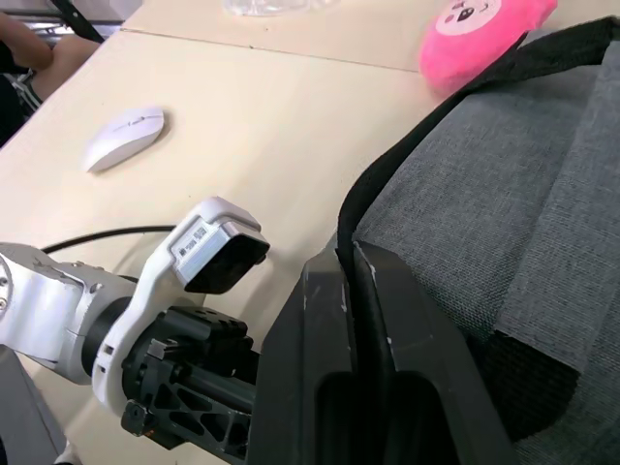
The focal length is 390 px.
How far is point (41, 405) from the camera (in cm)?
28.2
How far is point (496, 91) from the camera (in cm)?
14.1
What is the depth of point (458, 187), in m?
0.11
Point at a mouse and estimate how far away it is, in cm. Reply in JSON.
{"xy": [130, 133], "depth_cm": 40.8}
